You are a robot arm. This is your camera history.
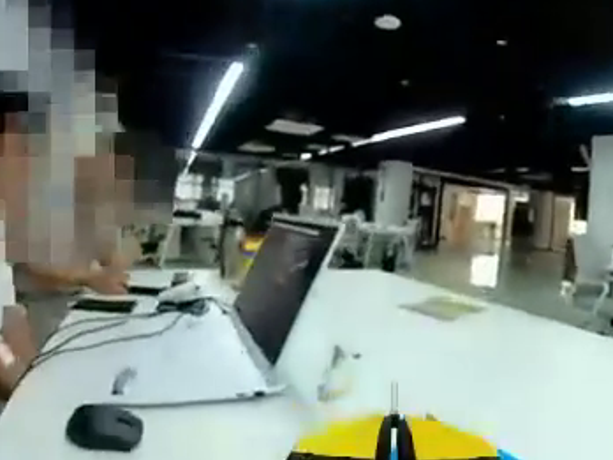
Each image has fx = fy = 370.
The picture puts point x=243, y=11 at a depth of 2.8 m.
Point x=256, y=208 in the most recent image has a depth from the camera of 5.2 m.
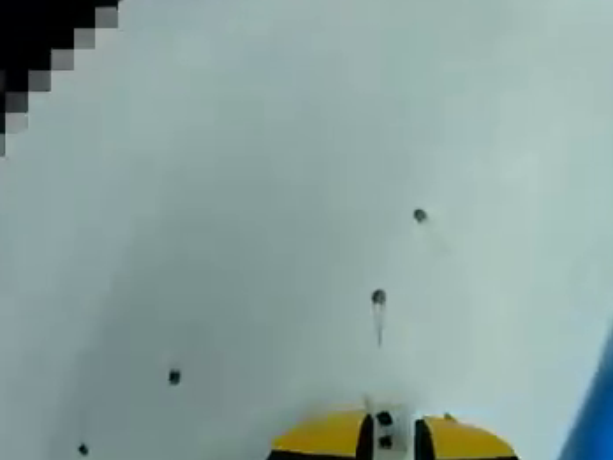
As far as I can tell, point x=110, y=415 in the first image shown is 0.3 m from the camera.
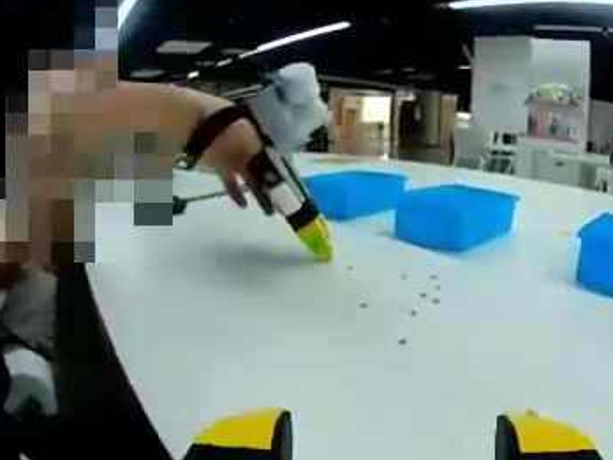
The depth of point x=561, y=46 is 3.1 m.
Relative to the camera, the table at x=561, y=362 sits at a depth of 0.2 m.
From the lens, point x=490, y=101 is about 4.0 m away.
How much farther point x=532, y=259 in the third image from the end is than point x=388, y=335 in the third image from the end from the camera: 3.0 m.
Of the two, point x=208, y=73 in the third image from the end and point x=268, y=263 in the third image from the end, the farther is point x=208, y=73 in the third image from the end.
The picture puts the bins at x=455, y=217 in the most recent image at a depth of 0.4 m.
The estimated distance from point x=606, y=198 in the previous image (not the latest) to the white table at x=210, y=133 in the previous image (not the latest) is 0.2 m.
